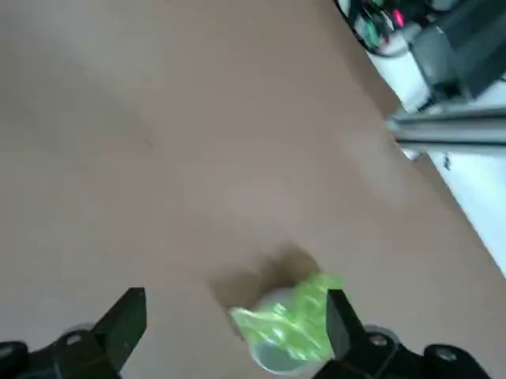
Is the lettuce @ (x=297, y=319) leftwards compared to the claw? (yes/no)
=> No.
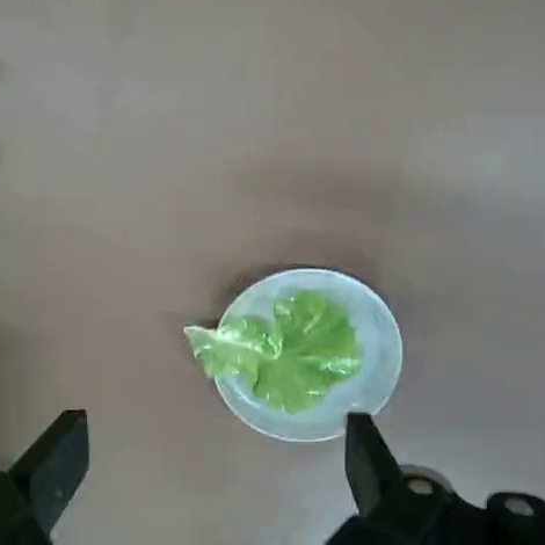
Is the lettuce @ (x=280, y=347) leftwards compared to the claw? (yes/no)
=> No.
